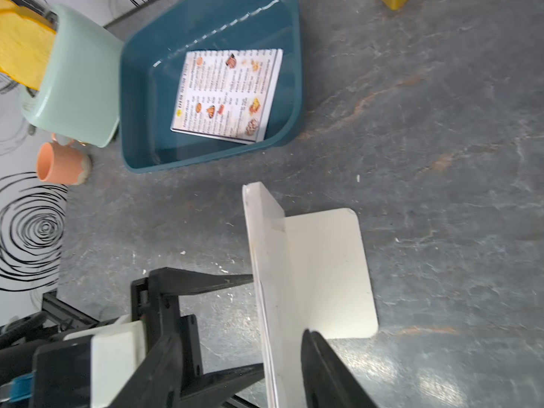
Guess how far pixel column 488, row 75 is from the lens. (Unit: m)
Roughly 0.297 m from the viewpoint.
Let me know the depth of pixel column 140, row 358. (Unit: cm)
11.9 cm from the camera.
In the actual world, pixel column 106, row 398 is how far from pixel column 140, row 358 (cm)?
Straight line: 1.9 cm.
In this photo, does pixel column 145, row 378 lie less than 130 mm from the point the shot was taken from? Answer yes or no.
Yes.
